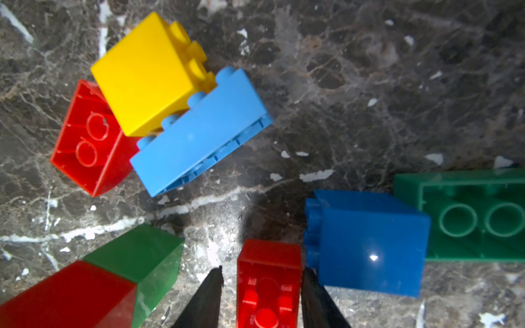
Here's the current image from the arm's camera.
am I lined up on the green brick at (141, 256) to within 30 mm No.
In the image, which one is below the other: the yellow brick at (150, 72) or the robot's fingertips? The robot's fingertips.
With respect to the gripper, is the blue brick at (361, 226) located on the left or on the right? Right.
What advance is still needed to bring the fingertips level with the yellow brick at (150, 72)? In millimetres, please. Around 22 mm.
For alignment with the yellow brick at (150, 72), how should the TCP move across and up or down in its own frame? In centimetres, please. Left 4.6 cm, up 8.7 cm.
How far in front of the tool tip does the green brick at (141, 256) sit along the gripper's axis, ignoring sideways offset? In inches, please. Around 0.2 in.
